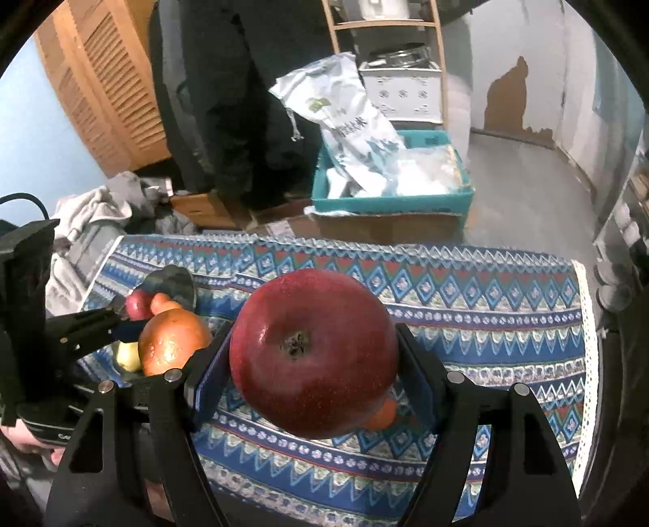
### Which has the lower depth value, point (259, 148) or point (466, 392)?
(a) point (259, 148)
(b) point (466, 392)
b

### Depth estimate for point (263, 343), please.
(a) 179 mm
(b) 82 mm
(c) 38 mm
b

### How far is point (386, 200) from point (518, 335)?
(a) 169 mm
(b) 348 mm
b

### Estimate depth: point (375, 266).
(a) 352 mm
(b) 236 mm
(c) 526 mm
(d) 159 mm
a

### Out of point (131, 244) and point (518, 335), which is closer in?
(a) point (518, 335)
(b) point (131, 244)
a

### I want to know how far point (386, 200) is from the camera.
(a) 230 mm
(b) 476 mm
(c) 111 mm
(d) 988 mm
b

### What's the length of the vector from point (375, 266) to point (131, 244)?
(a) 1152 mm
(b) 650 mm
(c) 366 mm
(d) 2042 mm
b

